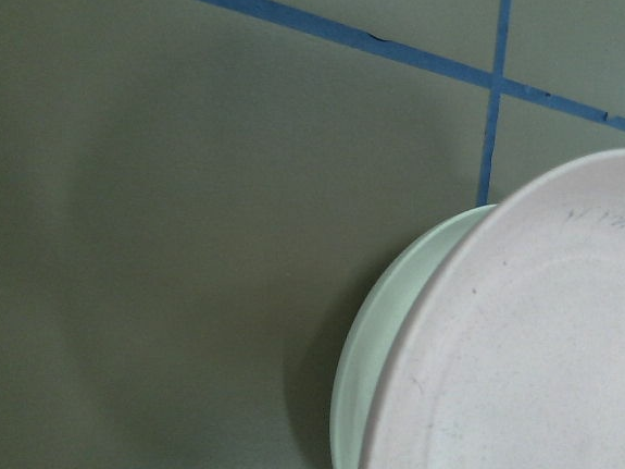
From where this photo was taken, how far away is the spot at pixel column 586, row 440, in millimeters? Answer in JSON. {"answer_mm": 205}
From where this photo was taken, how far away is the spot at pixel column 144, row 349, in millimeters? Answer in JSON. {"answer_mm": 219}
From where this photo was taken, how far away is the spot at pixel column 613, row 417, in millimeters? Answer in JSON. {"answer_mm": 210}
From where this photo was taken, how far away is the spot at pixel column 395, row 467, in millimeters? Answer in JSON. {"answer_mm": 175}
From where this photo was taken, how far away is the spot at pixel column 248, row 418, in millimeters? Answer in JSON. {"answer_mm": 246}
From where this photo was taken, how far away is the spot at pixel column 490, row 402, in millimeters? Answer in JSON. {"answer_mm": 193}
